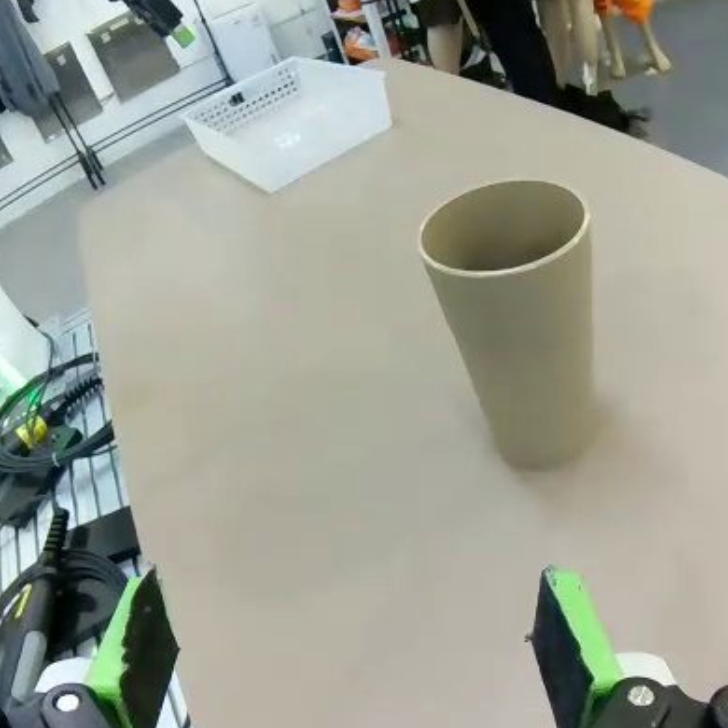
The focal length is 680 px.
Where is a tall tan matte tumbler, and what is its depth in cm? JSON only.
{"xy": [529, 335], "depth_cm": 32.4}
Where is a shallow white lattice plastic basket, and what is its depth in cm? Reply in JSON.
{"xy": [299, 133], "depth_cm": 78.5}
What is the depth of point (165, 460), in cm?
51.3
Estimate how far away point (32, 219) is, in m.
3.49
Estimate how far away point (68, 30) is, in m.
3.14
